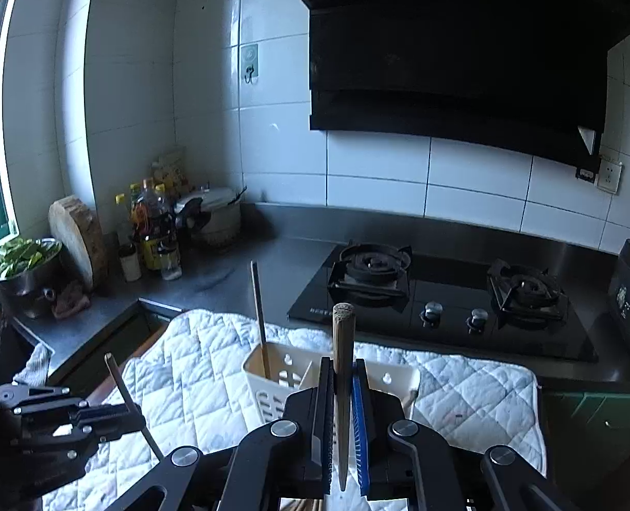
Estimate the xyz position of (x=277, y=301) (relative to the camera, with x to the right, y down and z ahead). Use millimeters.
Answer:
(-91, 111, 769)

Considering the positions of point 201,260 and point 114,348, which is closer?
point 114,348

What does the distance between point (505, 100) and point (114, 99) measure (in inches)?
48.22

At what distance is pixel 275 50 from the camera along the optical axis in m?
0.923

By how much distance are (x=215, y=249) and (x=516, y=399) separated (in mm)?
979

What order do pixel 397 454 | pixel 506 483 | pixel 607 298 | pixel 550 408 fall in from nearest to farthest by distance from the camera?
pixel 506 483
pixel 397 454
pixel 550 408
pixel 607 298

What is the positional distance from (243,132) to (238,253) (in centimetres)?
44.9

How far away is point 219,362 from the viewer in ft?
1.780

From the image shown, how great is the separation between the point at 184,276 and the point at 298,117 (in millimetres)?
629

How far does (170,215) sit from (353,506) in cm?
89.8

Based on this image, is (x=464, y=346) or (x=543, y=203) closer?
(x=464, y=346)

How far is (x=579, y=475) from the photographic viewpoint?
1.707ft

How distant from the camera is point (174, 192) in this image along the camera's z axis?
44.46 inches

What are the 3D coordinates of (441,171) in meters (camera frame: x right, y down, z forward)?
(0.388, -0.270, 0.915)

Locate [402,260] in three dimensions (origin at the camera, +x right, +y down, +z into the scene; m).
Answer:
(0.236, 0.011, 0.839)

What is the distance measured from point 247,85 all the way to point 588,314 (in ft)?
4.336

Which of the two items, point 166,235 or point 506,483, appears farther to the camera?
point 166,235

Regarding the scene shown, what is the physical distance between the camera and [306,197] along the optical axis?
43.76 inches

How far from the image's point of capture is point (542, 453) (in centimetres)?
30.0

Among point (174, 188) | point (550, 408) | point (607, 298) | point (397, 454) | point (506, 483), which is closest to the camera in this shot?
point (506, 483)

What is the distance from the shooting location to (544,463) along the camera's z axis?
11.21 inches

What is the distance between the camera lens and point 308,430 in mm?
72

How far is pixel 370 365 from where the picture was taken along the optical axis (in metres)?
0.345
